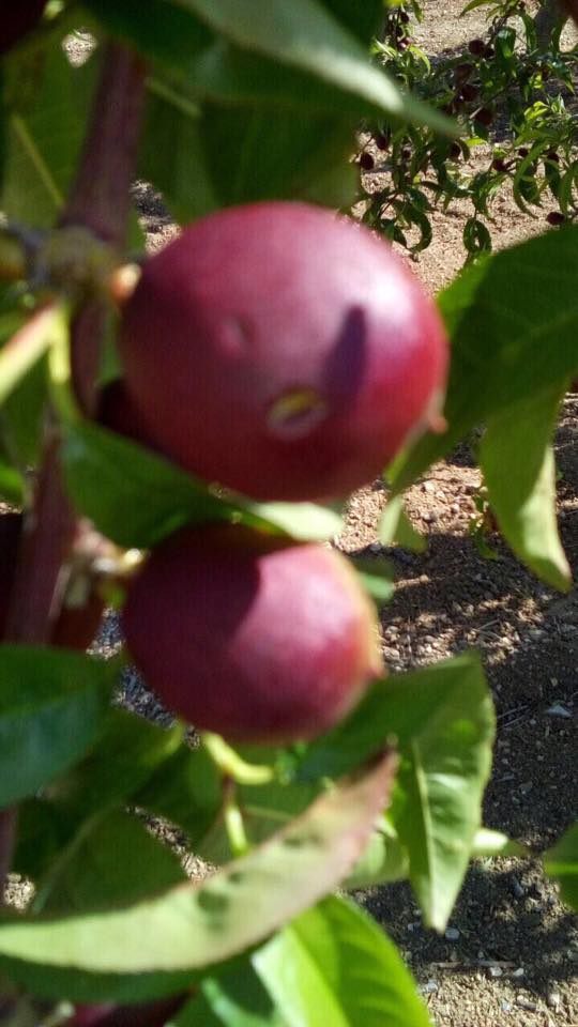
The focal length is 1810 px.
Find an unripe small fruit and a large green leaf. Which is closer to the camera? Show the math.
Unripe small fruit: pixel (283, 353), depth ~ 23.6 cm
Large green leaf: pixel (163, 494), depth ~ 27.0 cm
Compare the depths: 23.6 < 27.0
Closer to the camera: unripe small fruit
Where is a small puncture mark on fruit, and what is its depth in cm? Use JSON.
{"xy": [297, 413], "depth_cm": 23.8}
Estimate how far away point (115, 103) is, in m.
0.28
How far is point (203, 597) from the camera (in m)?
0.27
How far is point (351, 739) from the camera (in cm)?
30.9
